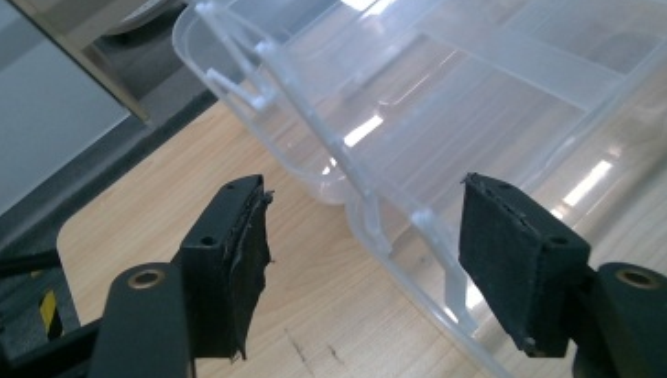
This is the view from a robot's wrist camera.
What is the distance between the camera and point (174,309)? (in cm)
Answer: 6
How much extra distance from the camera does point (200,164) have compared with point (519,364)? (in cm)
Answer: 16
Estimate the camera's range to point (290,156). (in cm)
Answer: 39
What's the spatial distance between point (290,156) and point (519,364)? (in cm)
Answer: 25
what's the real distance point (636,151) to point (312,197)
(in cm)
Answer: 25
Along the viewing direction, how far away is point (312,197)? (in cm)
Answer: 36
